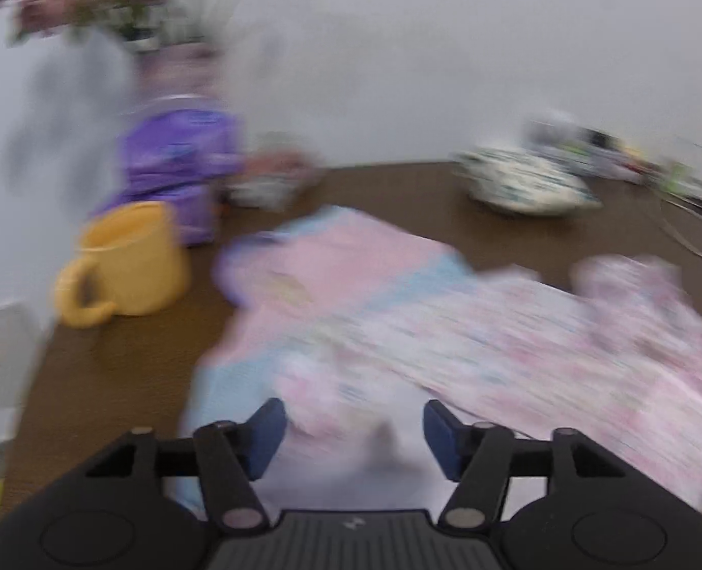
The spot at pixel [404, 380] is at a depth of 9.1 inches.
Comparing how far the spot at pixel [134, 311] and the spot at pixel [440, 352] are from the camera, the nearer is the spot at pixel [440, 352].
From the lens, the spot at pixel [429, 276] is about 13.1 inches away.
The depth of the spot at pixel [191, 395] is 9.4 inches.
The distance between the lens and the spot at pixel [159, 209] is 12.9 inches.
